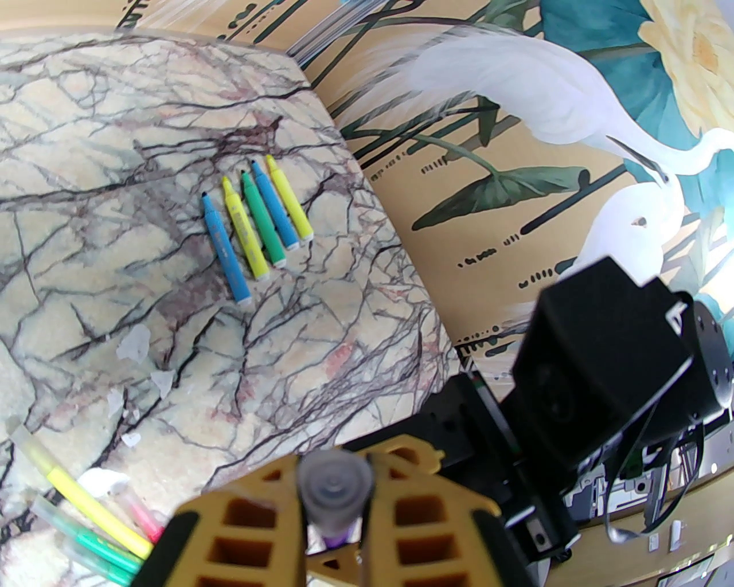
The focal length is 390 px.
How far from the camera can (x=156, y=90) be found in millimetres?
366

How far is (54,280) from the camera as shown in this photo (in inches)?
8.92

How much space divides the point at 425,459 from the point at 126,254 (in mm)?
274

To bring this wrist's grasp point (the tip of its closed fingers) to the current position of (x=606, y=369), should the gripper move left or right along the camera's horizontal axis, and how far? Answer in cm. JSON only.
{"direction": "right", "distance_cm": 6.5}

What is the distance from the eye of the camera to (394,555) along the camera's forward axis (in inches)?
1.96

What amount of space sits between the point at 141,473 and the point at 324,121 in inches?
23.96

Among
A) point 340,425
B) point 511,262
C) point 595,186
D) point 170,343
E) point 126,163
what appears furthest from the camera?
point 511,262

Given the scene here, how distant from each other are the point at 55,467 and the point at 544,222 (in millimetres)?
739

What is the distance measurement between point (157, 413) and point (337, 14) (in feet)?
2.392

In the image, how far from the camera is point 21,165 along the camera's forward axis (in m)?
0.220

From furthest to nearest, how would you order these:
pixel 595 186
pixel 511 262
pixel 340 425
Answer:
1. pixel 511 262
2. pixel 595 186
3. pixel 340 425

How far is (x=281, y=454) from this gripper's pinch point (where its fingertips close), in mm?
265

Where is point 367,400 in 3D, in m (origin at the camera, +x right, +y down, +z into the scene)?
(0.042, 0.143, 0.449)

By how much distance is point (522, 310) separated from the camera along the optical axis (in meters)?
0.670

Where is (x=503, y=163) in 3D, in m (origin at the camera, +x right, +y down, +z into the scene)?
(0.301, -0.209, 0.604)

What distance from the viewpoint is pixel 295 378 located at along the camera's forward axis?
0.379 metres

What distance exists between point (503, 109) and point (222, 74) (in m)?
0.468

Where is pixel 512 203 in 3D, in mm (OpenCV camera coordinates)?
(320, -140, 620)

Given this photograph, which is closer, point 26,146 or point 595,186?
point 26,146

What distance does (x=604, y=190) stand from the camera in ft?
1.720

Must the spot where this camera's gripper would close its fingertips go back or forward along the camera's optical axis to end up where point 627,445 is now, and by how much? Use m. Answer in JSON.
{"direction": "forward", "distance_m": 0.039}

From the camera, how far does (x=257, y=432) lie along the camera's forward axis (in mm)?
319

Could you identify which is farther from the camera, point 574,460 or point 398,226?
point 398,226

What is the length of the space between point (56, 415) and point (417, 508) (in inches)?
9.64

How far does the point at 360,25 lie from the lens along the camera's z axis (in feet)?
2.062

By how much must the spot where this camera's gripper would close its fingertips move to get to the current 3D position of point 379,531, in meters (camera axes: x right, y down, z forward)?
(0.013, -0.001, -0.035)

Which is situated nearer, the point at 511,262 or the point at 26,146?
the point at 26,146
